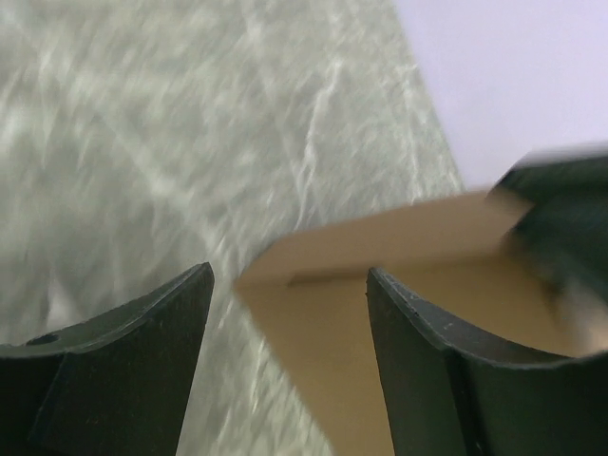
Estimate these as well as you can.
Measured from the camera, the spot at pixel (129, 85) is 22.6 centimeters away.
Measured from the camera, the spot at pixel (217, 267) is 24.3 centimeters away.
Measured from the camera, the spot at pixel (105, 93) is 21.4 centimeters away.
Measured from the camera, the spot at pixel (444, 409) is 6.8 centimeters away.
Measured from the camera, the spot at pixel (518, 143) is 60.6 centimeters away.
